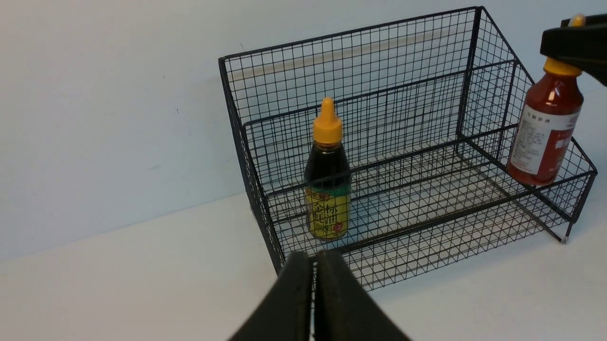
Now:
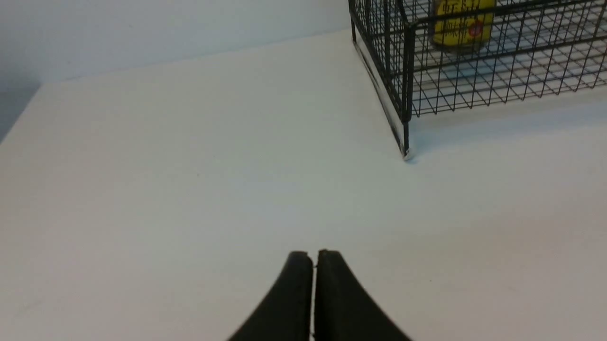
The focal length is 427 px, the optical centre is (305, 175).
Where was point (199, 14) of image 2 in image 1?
[115, 200]
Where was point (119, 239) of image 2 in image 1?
out of view
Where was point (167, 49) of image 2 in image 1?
[86, 229]
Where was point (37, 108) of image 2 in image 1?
out of view
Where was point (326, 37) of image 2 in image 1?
[228, 202]
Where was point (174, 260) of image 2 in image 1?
out of view
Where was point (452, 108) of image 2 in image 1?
hidden
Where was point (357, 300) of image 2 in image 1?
on the gripper
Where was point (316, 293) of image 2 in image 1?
on the gripper
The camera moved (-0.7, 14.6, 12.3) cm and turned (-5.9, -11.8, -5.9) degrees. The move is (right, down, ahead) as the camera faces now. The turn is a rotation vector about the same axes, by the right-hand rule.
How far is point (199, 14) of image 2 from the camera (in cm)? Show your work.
In image 1: (115, 200)
Lens distortion: small
Without the rotation = (115, 200) rotated by (5.9, 11.8, 5.9) degrees = (213, 142)
Shift in y = 142 − 14 = 128 px
Pixels from centre = 142 − 175 = -33 px
Depth = (focal length × move down − pixels from centre × move ahead) ÷ shift = (427 × 14.6 − (-33) × 12.3) ÷ 128 = (6234.2 − (-405.9)) ÷ 128 = 6640.1 ÷ 128 = 51.9 cm
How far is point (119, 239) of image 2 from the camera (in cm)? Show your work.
In image 1: out of view, so can't triangulate
Depth by eye ≈ 32.9 cm
